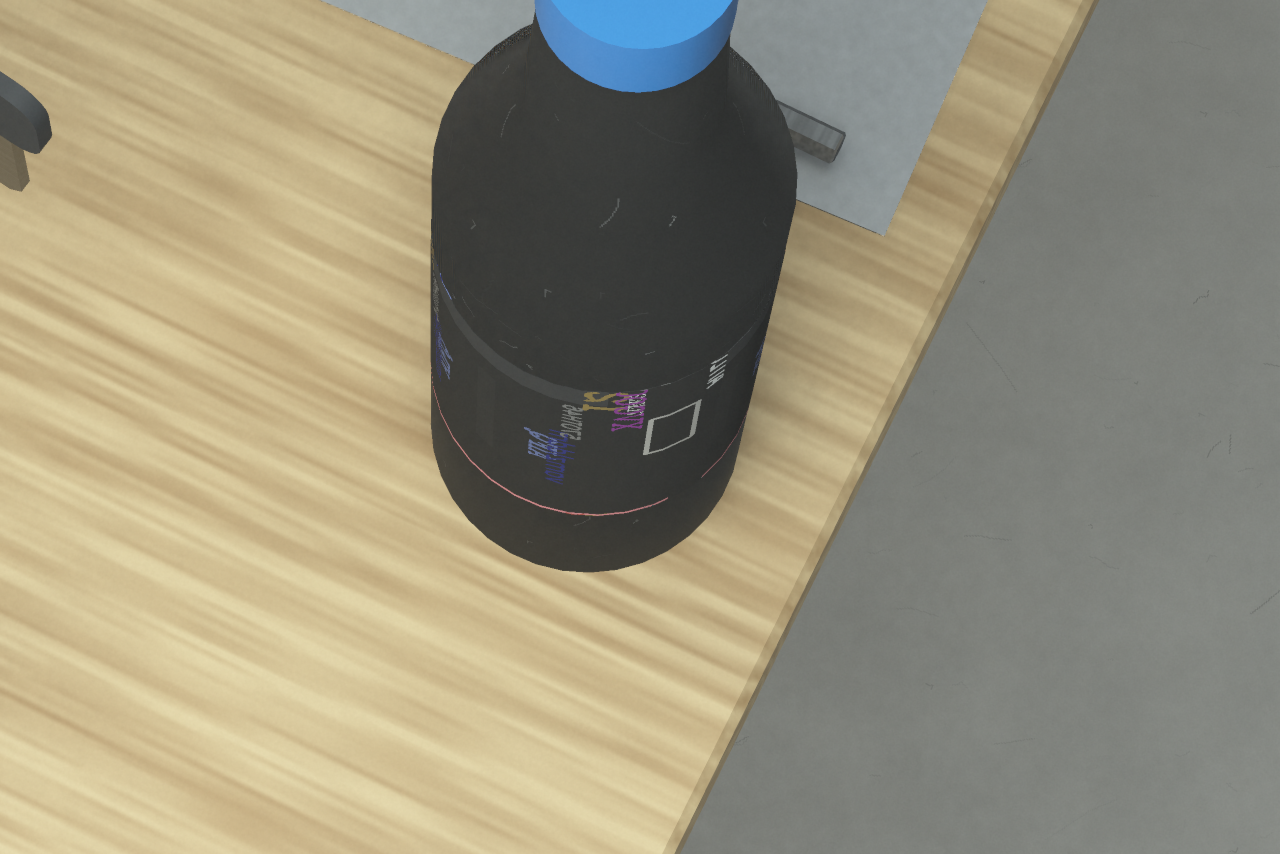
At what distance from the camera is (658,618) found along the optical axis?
2.791ft

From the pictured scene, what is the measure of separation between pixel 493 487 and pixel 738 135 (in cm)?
13.9

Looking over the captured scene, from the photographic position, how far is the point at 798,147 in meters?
0.876

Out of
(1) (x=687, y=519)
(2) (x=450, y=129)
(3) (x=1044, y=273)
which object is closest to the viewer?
(2) (x=450, y=129)

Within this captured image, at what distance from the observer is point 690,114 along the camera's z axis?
0.669 m

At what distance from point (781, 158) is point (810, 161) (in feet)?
0.516

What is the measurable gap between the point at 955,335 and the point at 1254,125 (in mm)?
146

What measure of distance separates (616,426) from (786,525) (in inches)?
4.05

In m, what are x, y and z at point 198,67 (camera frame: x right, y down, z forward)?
(-0.087, -0.071, 0.879)

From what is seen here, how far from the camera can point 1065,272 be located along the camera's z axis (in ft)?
5.539

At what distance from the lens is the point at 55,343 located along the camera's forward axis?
0.861m

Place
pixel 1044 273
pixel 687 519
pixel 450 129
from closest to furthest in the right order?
1. pixel 450 129
2. pixel 687 519
3. pixel 1044 273

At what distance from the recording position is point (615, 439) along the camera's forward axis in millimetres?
769

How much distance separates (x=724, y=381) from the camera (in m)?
0.763

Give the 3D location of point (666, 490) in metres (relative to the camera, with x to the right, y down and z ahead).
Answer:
(0.005, 0.012, 0.809)

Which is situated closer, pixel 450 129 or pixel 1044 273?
pixel 450 129

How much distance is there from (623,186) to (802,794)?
3.131 ft

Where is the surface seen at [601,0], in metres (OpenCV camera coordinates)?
(-0.006, -0.061, 0.638)

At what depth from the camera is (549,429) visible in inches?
30.22

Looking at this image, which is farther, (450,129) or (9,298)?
(9,298)

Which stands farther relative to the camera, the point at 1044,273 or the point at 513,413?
the point at 1044,273

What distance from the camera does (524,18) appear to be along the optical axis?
88.5cm

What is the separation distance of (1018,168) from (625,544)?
34.80 inches
